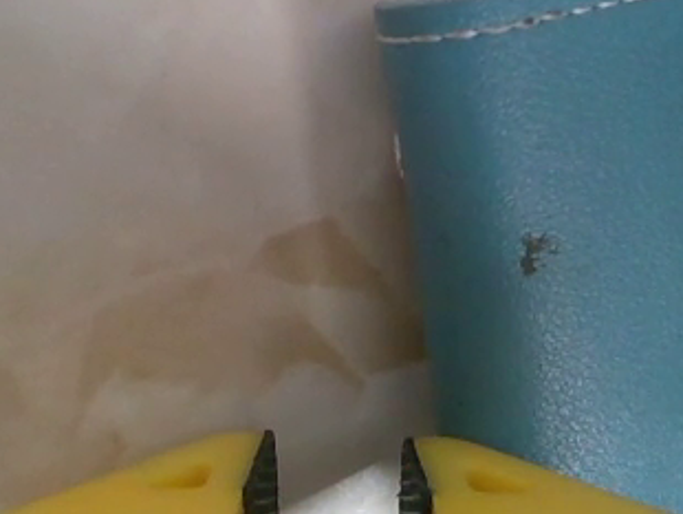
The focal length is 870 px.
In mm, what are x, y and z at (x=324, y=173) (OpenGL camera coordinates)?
(-2, 9, -92)

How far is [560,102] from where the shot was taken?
79mm

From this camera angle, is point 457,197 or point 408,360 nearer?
point 457,197

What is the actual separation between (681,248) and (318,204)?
38mm

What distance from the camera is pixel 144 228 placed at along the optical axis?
8.5 centimetres

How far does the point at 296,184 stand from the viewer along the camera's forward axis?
91 mm

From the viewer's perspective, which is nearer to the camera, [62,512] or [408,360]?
[62,512]

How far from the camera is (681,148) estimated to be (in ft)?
0.281

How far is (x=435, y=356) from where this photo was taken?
3.51 inches

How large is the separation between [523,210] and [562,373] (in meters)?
0.018

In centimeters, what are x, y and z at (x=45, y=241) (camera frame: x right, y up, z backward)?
(-2.8, 0.2, -8.2)

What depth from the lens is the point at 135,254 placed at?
0.086 metres

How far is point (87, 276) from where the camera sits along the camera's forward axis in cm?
8.4

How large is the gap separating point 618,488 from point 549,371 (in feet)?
0.058

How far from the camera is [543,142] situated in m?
0.079

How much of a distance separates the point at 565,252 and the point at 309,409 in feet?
0.111
